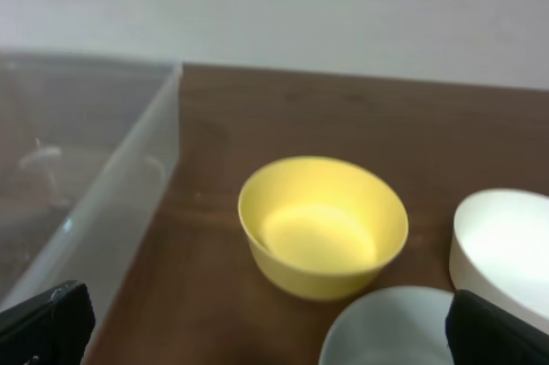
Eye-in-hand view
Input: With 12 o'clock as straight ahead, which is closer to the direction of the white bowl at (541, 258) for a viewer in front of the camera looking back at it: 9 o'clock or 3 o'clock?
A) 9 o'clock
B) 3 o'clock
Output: A)
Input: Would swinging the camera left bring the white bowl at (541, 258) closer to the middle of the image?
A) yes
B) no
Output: B)
